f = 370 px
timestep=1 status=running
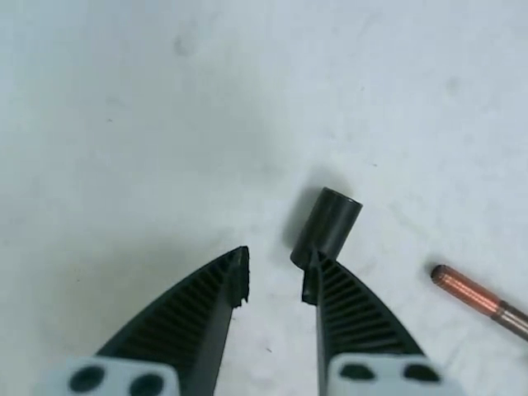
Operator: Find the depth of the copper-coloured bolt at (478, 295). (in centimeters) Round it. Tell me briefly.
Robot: I'd say 16 centimeters.
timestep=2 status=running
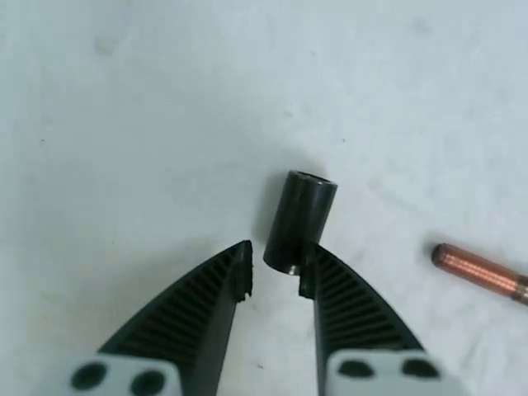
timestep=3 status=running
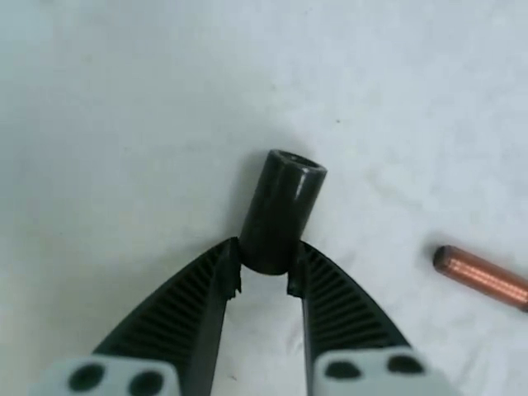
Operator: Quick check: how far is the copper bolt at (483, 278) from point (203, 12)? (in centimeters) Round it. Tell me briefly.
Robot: That's roughly 13 centimeters.
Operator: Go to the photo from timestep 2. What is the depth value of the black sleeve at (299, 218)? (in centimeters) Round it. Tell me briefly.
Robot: Depth: 13 centimeters.
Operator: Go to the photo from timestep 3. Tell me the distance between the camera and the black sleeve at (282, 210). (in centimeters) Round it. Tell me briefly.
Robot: Looks like 12 centimeters.
